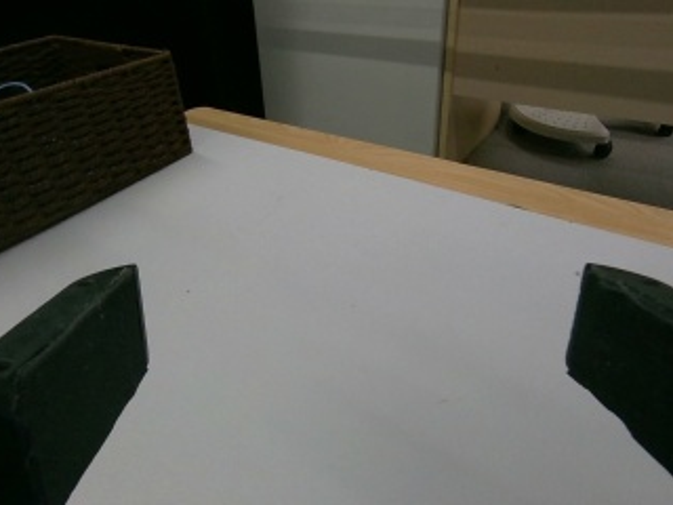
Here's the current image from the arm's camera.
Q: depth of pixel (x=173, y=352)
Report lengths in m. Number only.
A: 0.304
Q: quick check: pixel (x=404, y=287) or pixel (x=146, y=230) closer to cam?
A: pixel (x=404, y=287)
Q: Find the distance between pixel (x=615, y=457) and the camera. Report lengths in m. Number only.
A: 0.234
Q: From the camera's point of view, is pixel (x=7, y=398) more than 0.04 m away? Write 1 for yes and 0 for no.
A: 1
